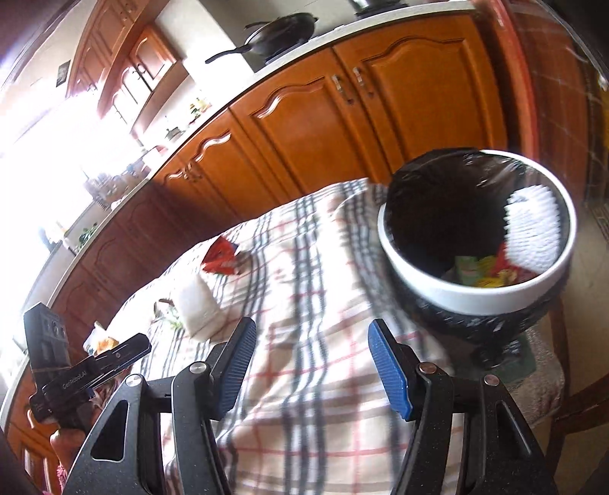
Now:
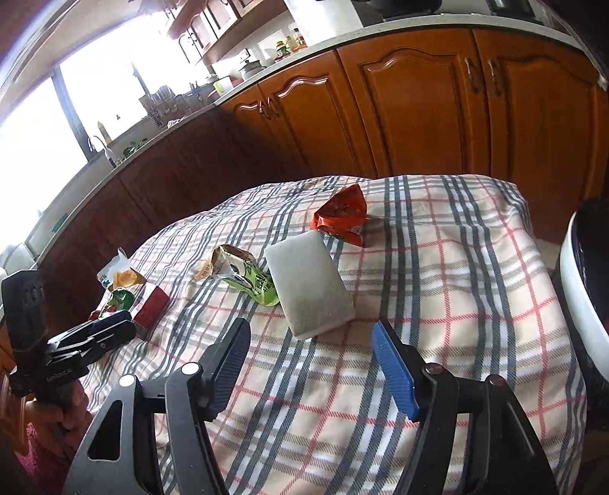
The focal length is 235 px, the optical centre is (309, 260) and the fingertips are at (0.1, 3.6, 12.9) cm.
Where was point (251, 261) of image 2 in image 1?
[172, 304]
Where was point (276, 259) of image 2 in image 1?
[178, 297]
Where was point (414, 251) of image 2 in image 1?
[265, 267]
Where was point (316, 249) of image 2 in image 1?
[196, 284]
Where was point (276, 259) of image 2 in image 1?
[177, 297]
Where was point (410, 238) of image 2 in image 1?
[263, 259]
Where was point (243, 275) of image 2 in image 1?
[171, 314]
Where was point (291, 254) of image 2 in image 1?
[184, 291]
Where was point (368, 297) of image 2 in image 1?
[236, 307]
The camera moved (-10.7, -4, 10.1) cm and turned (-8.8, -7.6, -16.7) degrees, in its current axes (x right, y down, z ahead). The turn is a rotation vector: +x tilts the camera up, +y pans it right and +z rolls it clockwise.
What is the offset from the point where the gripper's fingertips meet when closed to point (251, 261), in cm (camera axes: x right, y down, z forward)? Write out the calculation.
In image 1: (172, 304)
Lens distortion: too large to triangulate
Depth ≈ 23.9 cm
Right of the camera ≈ -6.1 cm
Down from the camera ≈ 0.1 cm
From the fingertips = (right, down, depth) − fingertips = (-6.1, 0.1, 23.9) − (0.1, 3.6, 12.9) = (-6.2, -3.5, 11.0) cm
If I closed now, would that point be between the fingertips? no
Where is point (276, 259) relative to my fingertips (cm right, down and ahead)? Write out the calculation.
In image 1: (178, 297)
Lens distortion: too large to triangulate
Depth ≈ 18.8 cm
Right of the camera = (x − centre x) × depth / focal length = (276 − 309) × 18.8 / 235 = -2.6 cm
Down from the camera = (y − centre y) × depth / focal length = (259 − 260) × 18.8 / 235 = -0.1 cm
From the fingertips = (right, down, depth) − fingertips = (-2.6, -0.1, 18.8) − (0.1, 3.6, 12.9) = (-2.7, -3.7, 5.9) cm
If I closed now, would that point be between the fingertips? no
